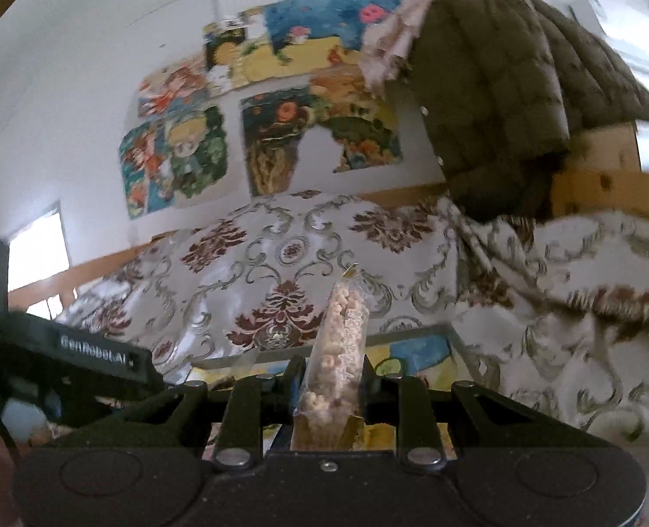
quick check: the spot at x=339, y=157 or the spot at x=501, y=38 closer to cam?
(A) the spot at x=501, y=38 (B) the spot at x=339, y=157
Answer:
A
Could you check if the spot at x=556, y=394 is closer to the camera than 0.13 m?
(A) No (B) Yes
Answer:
A
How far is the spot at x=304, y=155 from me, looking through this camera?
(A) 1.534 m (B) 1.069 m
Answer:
B
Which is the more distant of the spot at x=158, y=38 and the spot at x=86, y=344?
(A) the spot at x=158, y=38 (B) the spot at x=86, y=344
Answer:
A
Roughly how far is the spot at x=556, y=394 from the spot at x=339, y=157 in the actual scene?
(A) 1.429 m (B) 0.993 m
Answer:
B
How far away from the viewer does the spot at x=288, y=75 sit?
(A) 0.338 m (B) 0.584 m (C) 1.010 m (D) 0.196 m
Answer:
C
